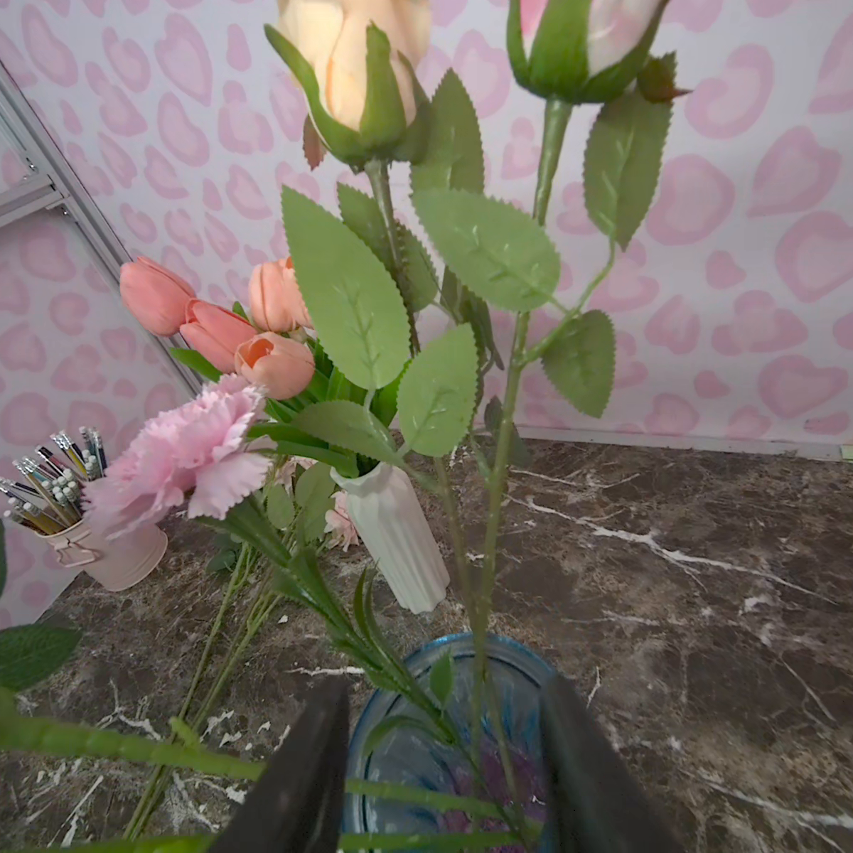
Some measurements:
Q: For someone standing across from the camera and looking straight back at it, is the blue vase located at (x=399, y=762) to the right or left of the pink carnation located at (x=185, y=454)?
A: left
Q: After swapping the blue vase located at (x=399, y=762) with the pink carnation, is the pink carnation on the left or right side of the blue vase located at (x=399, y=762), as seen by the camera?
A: right
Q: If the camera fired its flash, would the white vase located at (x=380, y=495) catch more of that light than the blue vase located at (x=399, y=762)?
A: no
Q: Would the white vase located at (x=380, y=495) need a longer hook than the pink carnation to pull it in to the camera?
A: yes
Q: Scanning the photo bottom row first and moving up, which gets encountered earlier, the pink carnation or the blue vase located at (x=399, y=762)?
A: the blue vase
